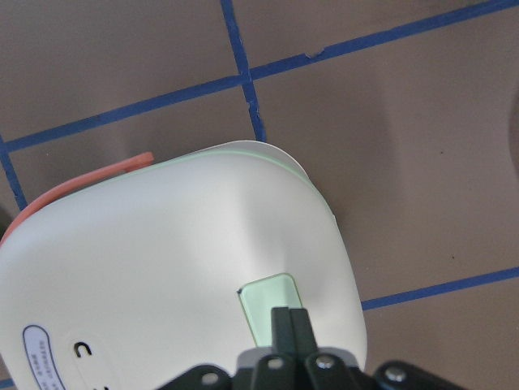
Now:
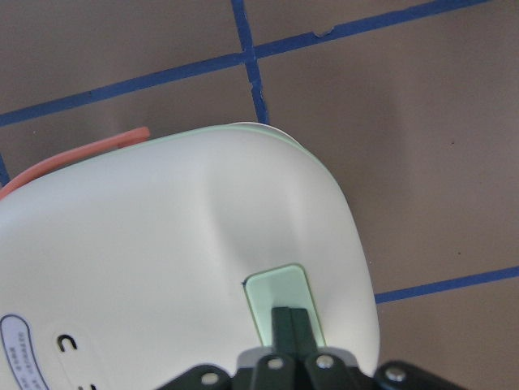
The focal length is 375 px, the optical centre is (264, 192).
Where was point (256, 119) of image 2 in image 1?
[254, 137]
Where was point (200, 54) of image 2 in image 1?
[200, 77]
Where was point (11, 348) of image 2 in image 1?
[33, 355]
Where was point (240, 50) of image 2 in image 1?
[237, 73]
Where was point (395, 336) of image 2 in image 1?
[394, 339]
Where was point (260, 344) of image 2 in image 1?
[256, 347]
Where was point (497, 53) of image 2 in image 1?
[480, 67]
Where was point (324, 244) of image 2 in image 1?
[311, 256]
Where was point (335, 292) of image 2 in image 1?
[322, 299]
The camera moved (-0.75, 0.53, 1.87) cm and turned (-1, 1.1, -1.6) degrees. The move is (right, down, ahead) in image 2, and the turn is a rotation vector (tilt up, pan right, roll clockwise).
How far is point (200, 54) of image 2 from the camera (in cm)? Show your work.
Match in image 1: (200, 77)
Lens distortion: small
Without the rotation = (200, 77) rotated by (1, -1.1, 1.6) degrees = (196, 68)
Shift in y = 68 − 54 = 14 px
Pixels from centre = 68 − 192 = -124 px
Depth = (focal length × move down − pixels from centre × move ahead) / shift = (375 × 0.53 − (-124) × 1.87) / 14 = (198.75 − (-231.88)) / 14 = 430.63 / 14 = 30.8 cm
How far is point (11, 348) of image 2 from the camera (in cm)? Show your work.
Match in image 1: (33, 355)
Lens distortion: small
Without the rotation = (33, 355) rotated by (1, -1.1, 1.6) degrees = (20, 343)
Shift in x = 20 − 11 = 9 px, too small to triangulate
Depth by eye ≈ 16.3 cm
